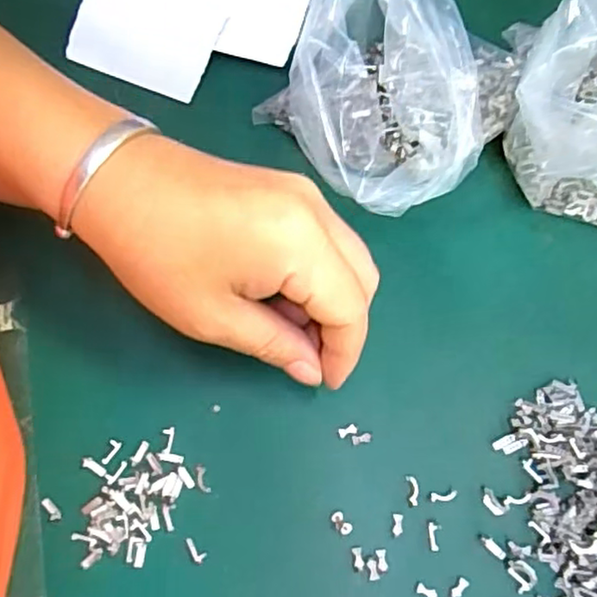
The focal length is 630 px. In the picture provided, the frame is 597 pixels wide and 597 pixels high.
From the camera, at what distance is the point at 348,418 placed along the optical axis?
0.901 feet

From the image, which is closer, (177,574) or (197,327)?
(197,327)

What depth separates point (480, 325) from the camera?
291mm

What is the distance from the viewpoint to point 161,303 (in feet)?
0.73

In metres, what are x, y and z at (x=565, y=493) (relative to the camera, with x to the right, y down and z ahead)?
(0.110, 0.080, 0.265)

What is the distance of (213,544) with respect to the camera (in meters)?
0.26

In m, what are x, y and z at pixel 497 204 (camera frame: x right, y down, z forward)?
(0.096, -0.046, 0.305)

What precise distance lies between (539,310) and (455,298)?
39 mm

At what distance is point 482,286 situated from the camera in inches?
11.64

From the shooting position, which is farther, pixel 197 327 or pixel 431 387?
pixel 431 387

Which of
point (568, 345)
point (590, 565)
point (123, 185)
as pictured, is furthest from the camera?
point (568, 345)

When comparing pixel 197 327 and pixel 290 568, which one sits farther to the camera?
pixel 290 568

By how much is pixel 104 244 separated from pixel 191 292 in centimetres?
3.6

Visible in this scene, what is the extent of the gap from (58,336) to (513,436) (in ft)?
0.67

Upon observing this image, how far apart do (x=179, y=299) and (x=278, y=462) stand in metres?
0.09

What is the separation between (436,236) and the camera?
297mm

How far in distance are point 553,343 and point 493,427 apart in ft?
0.16

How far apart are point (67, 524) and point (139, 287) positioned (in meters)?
0.11

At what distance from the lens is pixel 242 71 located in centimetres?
32.0

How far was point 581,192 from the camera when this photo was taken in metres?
0.29

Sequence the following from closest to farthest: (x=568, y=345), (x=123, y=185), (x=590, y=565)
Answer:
(x=123, y=185)
(x=590, y=565)
(x=568, y=345)

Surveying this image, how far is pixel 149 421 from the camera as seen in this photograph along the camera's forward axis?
0.27 meters

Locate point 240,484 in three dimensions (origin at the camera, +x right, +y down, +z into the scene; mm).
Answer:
(-25, 78, 267)
